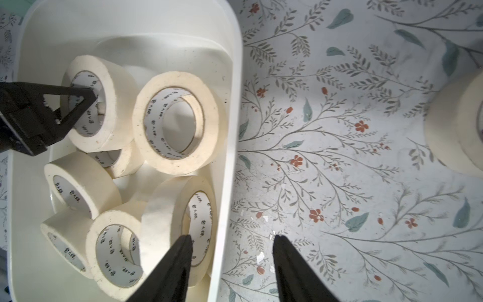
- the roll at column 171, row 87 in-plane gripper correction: left: 3 inches / up: 2 inches
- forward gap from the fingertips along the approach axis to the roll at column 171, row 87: 6 inches
